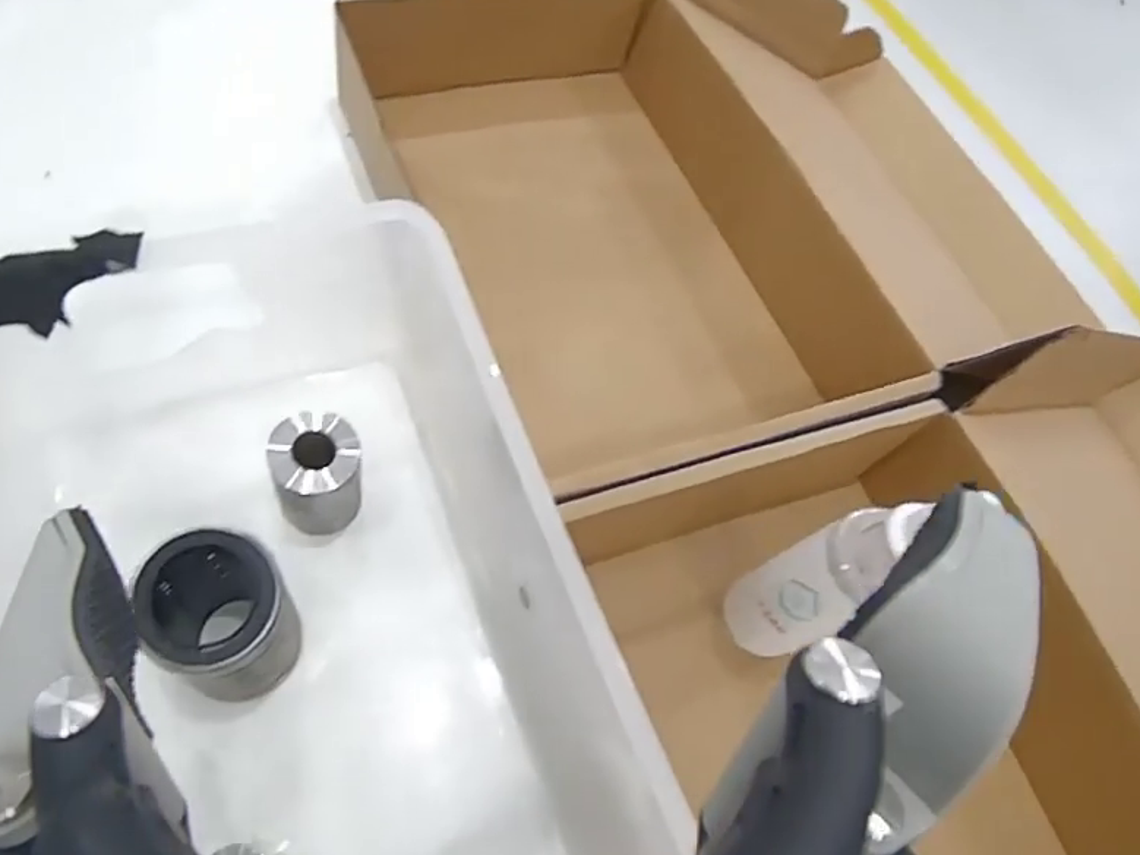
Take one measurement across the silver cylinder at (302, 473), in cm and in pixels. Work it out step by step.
Actual size ~ 3.5 cm
Edge pixels: (270, 473), (360, 473)
Apparent size = 360 - 270 = 90 px
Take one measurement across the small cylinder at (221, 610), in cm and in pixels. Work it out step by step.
Actual size ~ 4.7 cm
Edge pixels: (179, 672), (264, 548)
Apparent size = sqrt((264 - 179)**2 + (672 - 548)**2) = 150 px
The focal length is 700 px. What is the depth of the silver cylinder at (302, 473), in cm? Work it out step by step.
Depth = focal length * actual size / apparent size = 700 * 3.5 / 90 = 27.2 cm
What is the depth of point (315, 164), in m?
0.42
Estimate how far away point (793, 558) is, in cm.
27.2
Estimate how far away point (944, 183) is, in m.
0.50
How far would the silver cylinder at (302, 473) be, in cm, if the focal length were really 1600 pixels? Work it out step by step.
Depth = focal length * actual size / apparent size = 1600 * 3.5 / 90 = 62.2 cm
